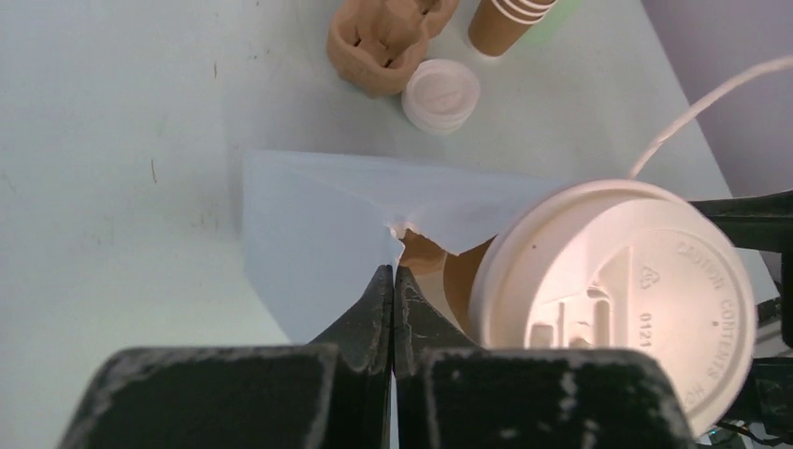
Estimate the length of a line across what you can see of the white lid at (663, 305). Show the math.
Physical size ≈ 8.6 cm
Edges: (498, 236), (753, 343)
Apparent size = sqrt((753 - 498)^2 + (343 - 236)^2) = 277 px
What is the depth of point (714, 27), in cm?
72.9
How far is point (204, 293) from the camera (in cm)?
38.7
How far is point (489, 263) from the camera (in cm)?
11.4
